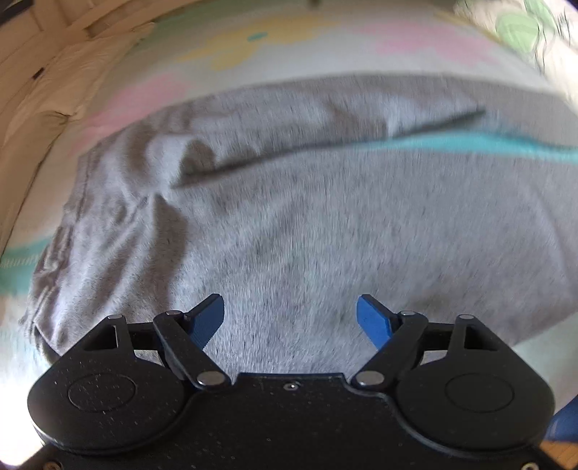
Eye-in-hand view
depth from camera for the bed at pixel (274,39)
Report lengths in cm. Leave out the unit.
47.9
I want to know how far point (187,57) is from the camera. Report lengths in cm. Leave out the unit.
51.4
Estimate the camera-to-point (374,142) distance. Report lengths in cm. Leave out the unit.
24.6
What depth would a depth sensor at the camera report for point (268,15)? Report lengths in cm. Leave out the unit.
57.6
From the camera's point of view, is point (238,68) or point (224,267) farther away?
point (238,68)
